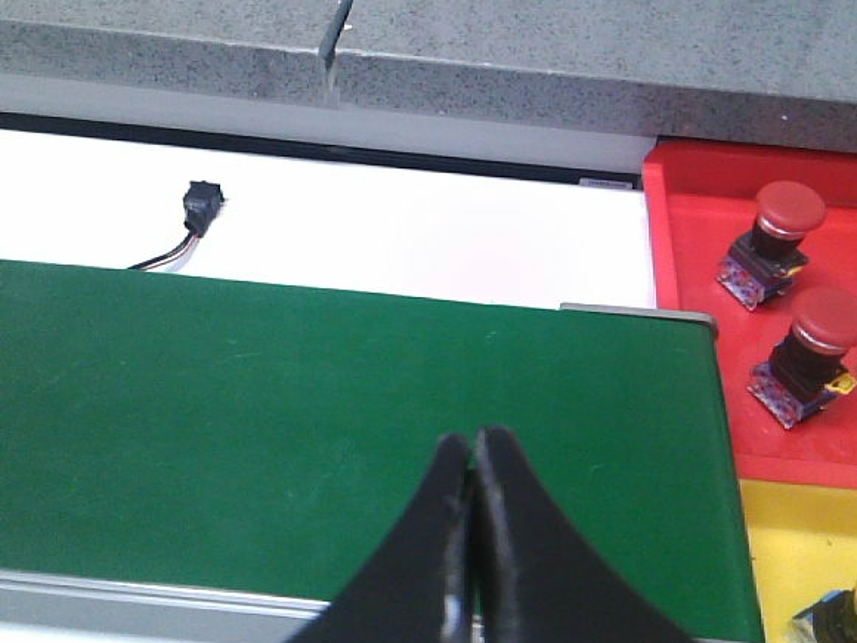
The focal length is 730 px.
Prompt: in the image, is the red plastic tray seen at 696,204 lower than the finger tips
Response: nope

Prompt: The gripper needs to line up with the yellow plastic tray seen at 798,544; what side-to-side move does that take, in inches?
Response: right: 6 in

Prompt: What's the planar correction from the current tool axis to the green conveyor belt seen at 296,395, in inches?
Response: left: 3 in, then down: 3 in

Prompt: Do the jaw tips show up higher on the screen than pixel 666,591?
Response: yep

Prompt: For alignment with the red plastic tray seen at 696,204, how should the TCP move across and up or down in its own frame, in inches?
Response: right: 6 in, then down: 2 in

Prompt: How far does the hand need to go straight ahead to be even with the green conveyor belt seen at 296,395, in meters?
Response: 0.19 m

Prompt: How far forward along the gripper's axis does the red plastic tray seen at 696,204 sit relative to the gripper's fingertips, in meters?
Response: 0.41 m

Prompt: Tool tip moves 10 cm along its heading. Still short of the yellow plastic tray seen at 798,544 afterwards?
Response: yep

